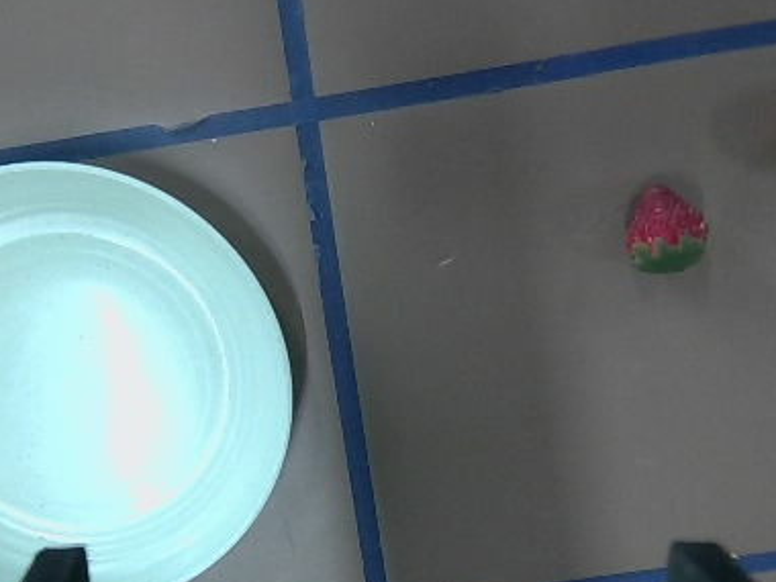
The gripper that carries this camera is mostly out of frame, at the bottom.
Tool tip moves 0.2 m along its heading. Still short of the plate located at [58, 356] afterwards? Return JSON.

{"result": true}

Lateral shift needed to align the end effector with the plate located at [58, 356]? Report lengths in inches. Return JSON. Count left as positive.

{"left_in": 5.1}

